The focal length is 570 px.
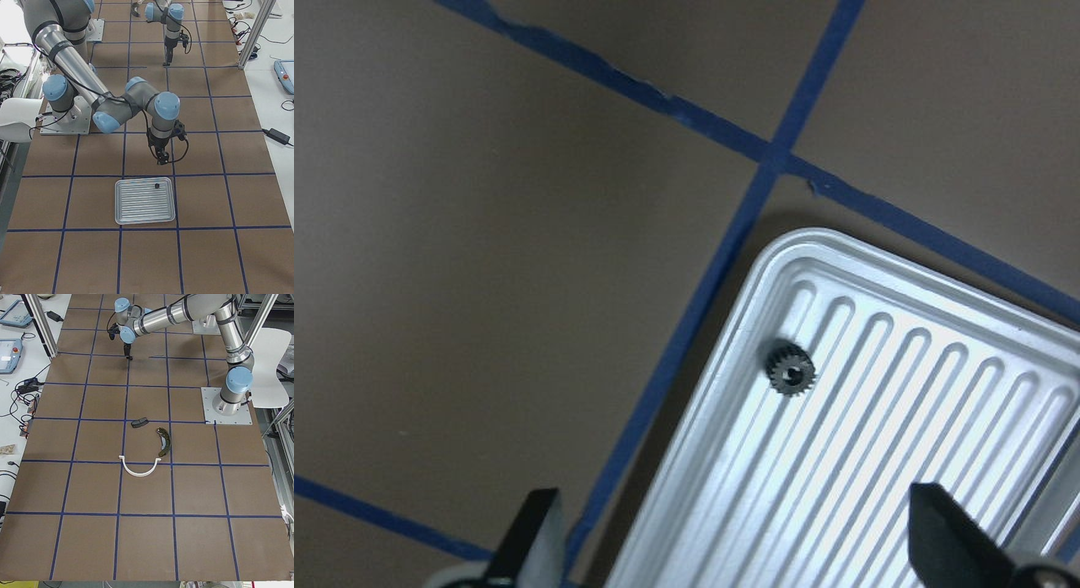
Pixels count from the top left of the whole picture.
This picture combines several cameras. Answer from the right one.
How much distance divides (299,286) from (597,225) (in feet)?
0.45

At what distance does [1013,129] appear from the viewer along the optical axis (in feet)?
0.81

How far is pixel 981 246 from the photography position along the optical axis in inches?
10.24

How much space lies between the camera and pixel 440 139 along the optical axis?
0.24m

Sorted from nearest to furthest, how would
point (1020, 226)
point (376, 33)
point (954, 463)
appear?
point (376, 33) < point (1020, 226) < point (954, 463)

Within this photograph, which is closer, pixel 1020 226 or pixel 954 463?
pixel 1020 226

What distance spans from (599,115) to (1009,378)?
0.23m

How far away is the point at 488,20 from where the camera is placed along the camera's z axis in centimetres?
23.2

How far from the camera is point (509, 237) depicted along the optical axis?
0.25m

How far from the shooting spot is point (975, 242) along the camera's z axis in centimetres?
26.0

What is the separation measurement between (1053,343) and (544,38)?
0.27 metres

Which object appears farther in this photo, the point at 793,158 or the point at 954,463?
the point at 954,463

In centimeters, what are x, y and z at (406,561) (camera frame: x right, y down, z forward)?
(-14.5, 13.7, 29.0)

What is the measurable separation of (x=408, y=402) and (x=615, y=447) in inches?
3.93

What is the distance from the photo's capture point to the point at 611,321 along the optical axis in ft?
0.86

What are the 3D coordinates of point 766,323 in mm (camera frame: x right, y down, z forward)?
(35, 13, 264)

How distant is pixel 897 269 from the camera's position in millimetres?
258
